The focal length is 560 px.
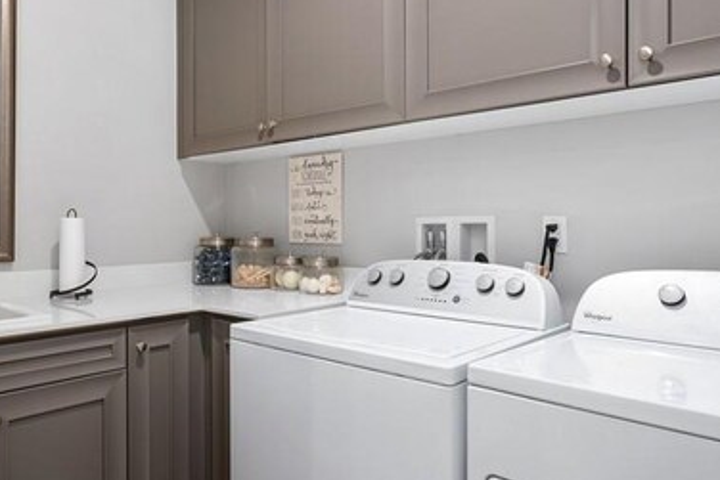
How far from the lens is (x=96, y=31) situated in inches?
83.0

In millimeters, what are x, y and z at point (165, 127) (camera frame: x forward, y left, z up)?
(2381, 876, 505)

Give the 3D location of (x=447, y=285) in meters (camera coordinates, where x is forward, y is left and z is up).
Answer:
(1.65, -0.24, -0.13)

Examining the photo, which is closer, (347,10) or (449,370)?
(449,370)

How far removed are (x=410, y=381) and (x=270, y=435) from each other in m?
0.45

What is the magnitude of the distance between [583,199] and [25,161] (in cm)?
187

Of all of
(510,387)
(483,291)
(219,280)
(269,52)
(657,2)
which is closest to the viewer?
(510,387)

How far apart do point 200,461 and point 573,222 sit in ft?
4.69

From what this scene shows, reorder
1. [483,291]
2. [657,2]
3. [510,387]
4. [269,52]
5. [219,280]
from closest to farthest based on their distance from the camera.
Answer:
[510,387]
[657,2]
[483,291]
[269,52]
[219,280]

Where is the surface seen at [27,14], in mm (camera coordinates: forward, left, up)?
(1886, 1225, 832)

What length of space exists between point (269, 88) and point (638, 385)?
59.9 inches

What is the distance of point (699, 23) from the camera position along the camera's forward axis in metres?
1.26

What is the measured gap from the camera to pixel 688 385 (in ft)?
3.30

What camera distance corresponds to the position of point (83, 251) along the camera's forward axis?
6.51ft

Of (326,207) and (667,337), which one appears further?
(326,207)

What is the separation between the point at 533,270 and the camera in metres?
1.66

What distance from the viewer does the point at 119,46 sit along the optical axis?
7.17 feet

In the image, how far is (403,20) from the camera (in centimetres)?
168

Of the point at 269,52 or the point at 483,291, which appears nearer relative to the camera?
the point at 483,291

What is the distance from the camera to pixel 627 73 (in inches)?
53.0

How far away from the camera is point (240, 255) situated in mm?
2344

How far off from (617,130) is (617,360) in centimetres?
74

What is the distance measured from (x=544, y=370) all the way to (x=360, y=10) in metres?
1.24
